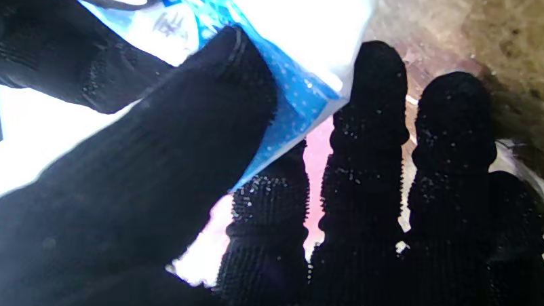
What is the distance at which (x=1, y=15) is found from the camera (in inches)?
5.60

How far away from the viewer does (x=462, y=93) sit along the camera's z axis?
0.086 metres

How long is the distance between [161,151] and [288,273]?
0.059 meters

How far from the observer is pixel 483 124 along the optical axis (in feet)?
0.284

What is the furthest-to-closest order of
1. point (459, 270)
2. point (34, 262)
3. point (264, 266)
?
point (264, 266) > point (459, 270) > point (34, 262)

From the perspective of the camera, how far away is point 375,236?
0.102m

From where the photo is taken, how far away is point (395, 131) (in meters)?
0.105

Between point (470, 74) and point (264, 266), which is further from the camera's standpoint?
point (264, 266)

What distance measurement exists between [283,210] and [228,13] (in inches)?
2.28

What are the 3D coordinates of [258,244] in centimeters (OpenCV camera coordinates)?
(-0.3, 2.7, 11.2)

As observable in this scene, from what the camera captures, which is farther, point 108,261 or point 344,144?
point 344,144

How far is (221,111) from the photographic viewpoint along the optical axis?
73 millimetres

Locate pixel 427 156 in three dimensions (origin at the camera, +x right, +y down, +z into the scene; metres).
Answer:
(0.041, 0.001, 0.094)

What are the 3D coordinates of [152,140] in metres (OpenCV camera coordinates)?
(-0.019, -0.002, 0.065)

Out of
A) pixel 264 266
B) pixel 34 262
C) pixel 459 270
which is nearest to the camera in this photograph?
pixel 34 262

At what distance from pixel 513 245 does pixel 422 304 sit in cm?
3.3

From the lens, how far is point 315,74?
8.5 cm

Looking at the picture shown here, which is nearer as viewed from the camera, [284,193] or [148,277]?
[148,277]

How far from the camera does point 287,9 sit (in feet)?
0.281

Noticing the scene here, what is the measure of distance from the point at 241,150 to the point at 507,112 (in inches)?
2.59

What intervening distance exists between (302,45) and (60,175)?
5.4 centimetres

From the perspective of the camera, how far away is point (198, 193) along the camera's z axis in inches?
2.67

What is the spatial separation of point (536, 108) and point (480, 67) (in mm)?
16
